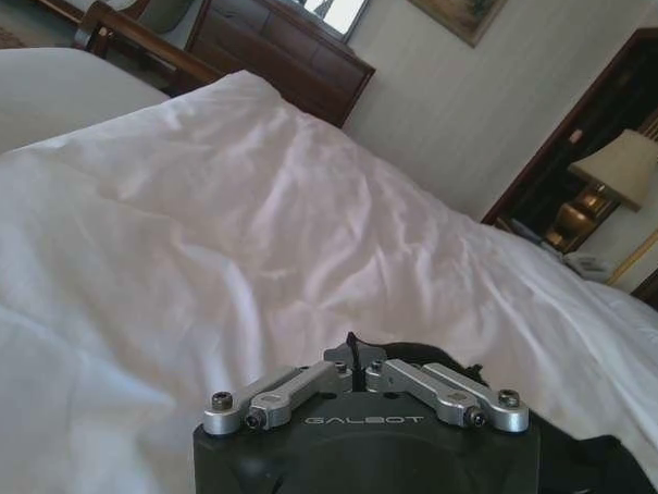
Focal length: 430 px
point (393, 321) camera range (cm): 57.4
distance camera to point (70, 480) (cm): 22.0
camera-to-point (529, 343) distance (cm): 82.5
depth order point (259, 269) vs point (656, 152) - farther: point (656, 152)
point (653, 291) distance from viewpoint (cm): 200.8
camera range to point (452, 164) (cm): 359.0
